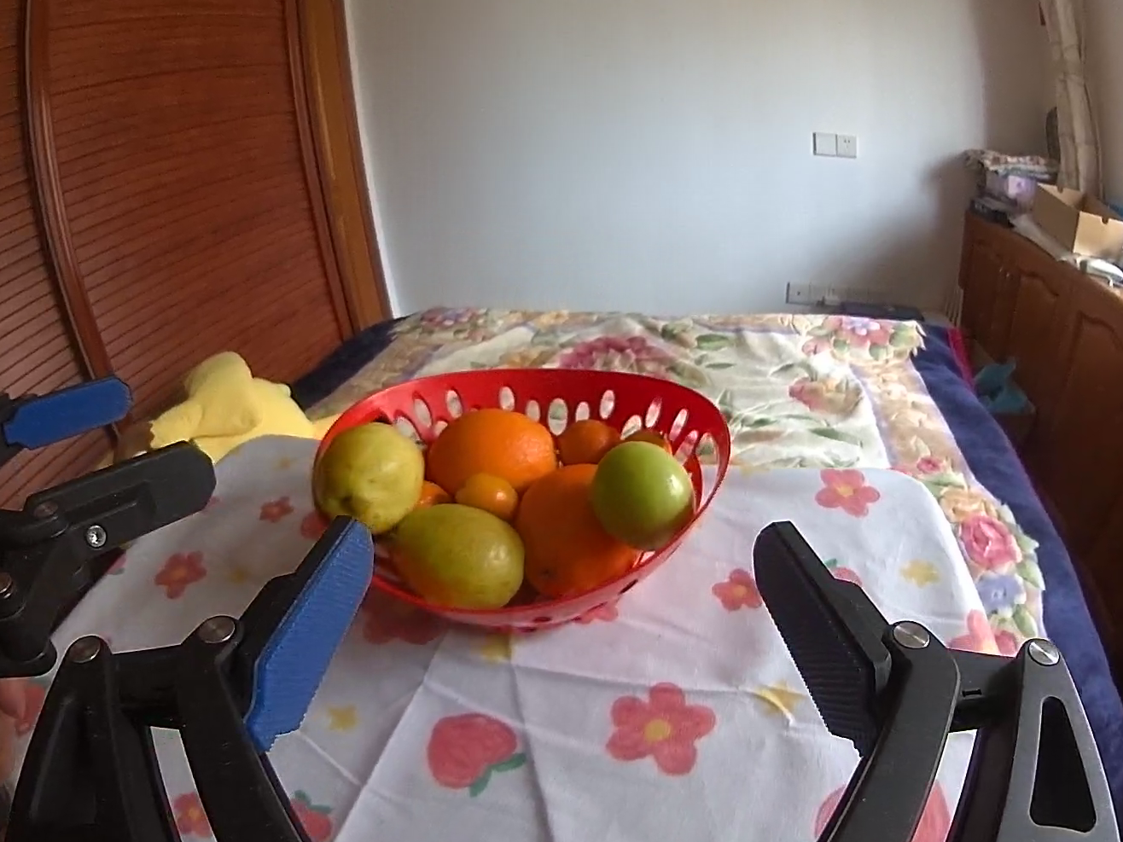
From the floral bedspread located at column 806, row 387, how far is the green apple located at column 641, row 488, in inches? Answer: Looks like 35.4 in.
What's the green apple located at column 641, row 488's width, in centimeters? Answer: Around 5.3 cm across.
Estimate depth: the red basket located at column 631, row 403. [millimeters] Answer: 376 mm from the camera.
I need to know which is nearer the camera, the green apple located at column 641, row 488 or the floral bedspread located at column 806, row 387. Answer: The green apple is closer.
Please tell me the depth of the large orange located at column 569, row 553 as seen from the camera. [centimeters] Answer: 26.5 cm.
